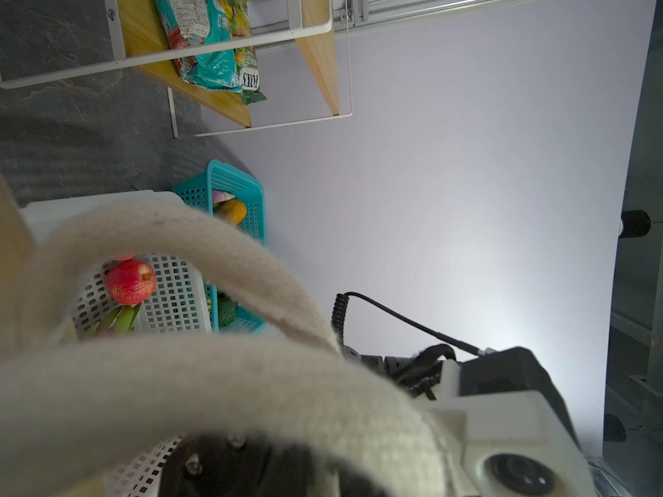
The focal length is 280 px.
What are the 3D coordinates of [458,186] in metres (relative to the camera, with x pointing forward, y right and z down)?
(0.681, 0.298, -0.139)

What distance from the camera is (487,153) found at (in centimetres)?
65.8

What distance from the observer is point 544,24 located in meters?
0.589

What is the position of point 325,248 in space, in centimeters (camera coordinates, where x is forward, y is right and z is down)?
(75.5, -1.9, -0.1)

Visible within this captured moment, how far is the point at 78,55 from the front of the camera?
0.361 metres

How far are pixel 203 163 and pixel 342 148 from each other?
0.336m

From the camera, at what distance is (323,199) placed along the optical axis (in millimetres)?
726

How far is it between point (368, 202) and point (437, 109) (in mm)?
248

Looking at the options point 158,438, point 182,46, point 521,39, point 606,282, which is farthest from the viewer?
point 606,282

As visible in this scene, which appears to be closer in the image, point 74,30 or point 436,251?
point 74,30

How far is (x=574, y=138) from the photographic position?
0.630 meters

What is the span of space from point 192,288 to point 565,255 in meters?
0.810

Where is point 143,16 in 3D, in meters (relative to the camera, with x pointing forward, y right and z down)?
(0.272, -0.193, -0.222)

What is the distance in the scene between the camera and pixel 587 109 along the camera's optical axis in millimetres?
615

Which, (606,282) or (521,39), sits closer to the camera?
(521,39)

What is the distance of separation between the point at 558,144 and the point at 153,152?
2.738 ft

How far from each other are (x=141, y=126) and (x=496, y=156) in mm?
730

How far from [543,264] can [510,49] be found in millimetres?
457

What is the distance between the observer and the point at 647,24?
1.867 ft

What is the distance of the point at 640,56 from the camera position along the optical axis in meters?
0.583

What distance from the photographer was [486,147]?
65.6 centimetres

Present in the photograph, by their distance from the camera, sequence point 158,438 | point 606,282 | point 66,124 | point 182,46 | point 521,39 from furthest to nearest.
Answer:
point 606,282, point 521,39, point 66,124, point 182,46, point 158,438
